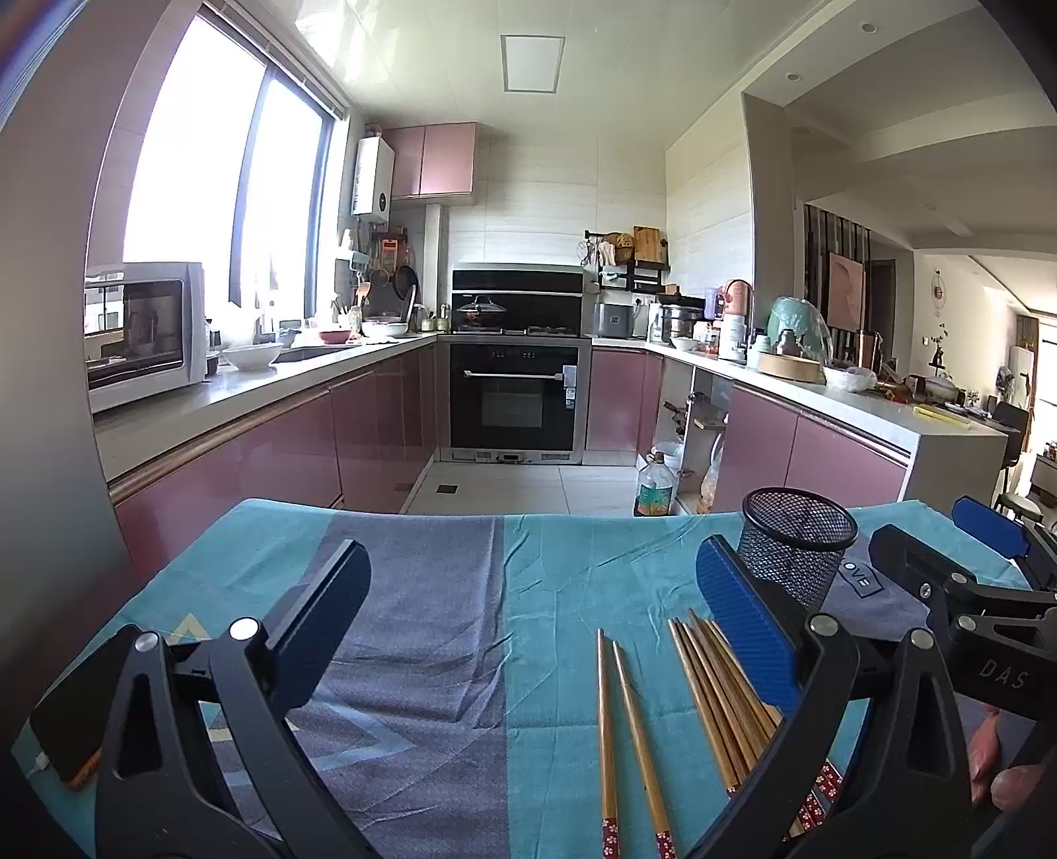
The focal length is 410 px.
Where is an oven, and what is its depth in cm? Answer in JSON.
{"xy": [515, 392], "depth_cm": 248.2}
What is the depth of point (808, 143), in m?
1.812
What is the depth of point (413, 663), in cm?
21.4
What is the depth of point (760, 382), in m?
1.110
